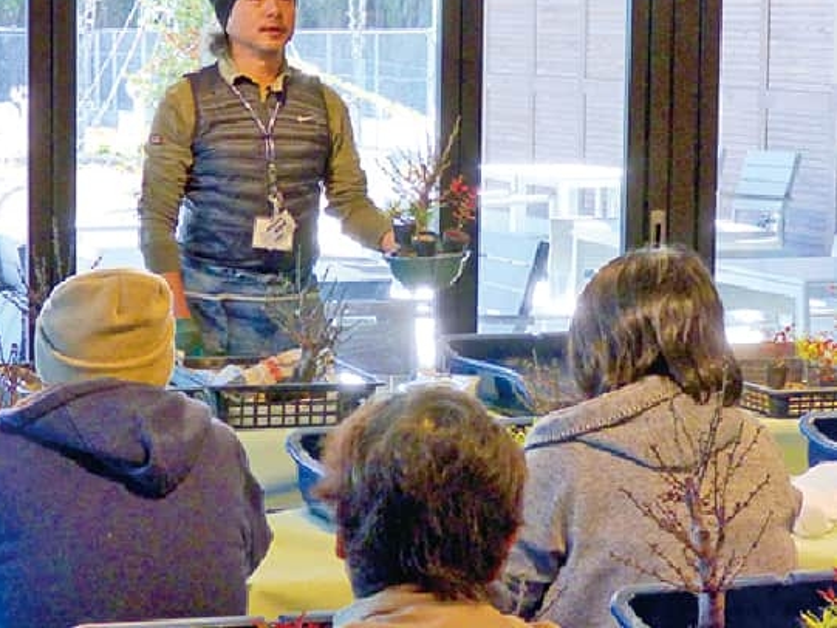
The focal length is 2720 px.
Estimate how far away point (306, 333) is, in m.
5.808
